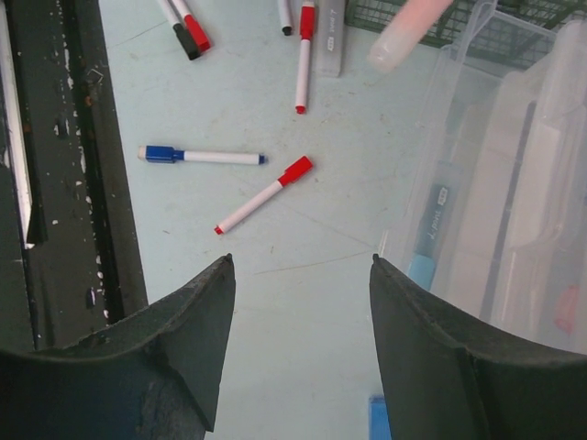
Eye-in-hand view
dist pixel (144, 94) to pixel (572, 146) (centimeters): 34.1
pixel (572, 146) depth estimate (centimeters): 21.1
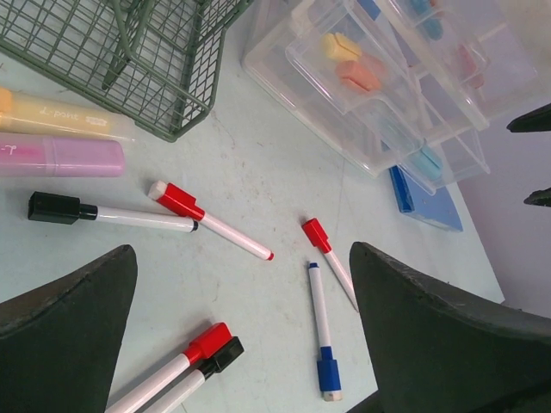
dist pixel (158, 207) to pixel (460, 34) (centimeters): 29.8
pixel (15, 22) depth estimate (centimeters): 21.6
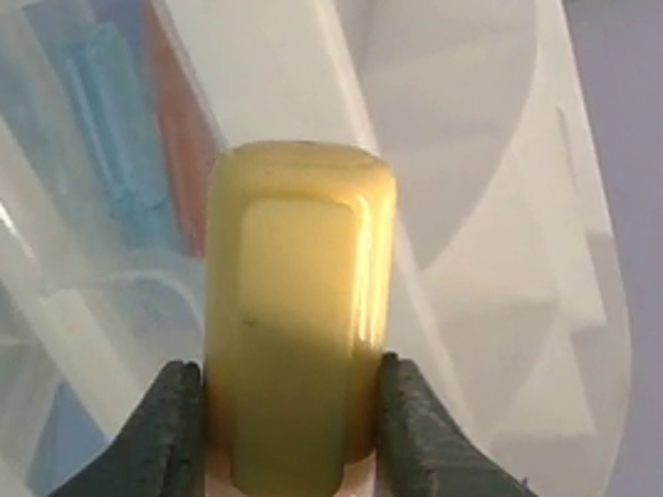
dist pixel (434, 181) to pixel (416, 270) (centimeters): 3.4
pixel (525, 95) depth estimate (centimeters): 29.6
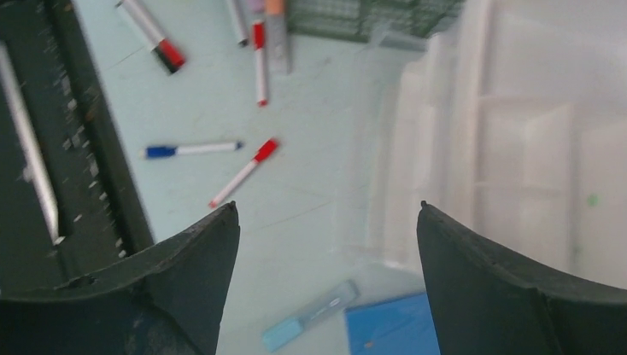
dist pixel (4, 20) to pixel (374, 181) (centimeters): 46.4
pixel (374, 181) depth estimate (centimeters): 46.8
